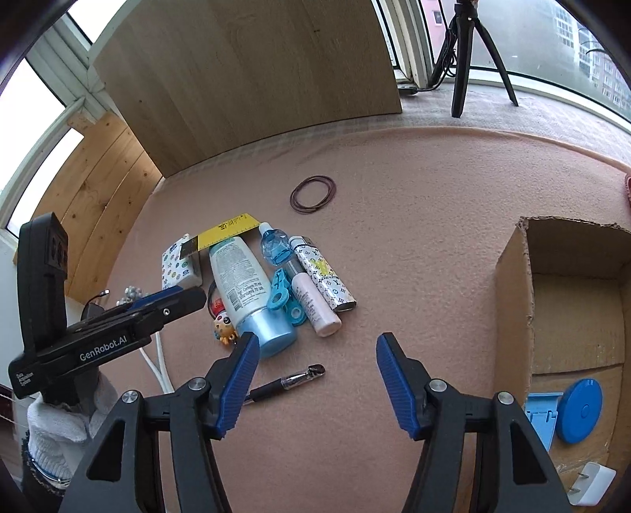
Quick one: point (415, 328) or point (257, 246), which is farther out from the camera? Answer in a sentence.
The more distant is point (257, 246).

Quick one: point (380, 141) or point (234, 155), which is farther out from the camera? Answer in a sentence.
The more distant is point (234, 155).

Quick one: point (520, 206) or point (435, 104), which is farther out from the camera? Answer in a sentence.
The more distant is point (435, 104).

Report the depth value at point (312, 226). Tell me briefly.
Roughly 238 mm.

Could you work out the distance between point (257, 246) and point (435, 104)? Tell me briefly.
Around 330 mm.

